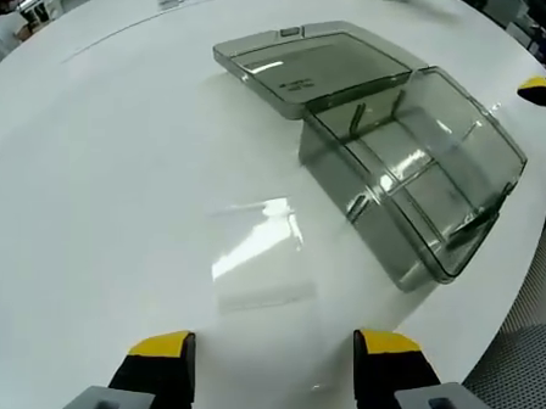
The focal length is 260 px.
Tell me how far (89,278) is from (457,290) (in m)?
0.24

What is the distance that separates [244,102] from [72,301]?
0.639 feet

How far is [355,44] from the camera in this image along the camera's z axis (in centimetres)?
21.7

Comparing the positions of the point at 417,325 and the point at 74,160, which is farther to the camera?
the point at 74,160

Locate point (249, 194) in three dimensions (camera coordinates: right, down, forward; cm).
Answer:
(-1.5, -0.6, 15.8)

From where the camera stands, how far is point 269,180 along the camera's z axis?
0.535ft

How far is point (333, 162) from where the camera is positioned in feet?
0.43

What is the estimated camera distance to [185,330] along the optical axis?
114 millimetres

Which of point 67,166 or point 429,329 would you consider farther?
point 67,166

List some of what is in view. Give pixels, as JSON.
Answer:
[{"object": "clear plastic box", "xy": [412, 173]}]

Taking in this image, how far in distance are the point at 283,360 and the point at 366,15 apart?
1.596 feet

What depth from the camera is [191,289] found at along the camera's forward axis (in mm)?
130

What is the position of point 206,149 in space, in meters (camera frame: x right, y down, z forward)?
(-0.046, -0.039, 0.174)

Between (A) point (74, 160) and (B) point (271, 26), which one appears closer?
(A) point (74, 160)

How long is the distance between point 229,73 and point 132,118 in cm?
9.8

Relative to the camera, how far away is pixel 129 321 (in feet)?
0.39

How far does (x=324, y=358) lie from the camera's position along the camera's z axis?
11.6 centimetres

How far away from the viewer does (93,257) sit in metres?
0.13
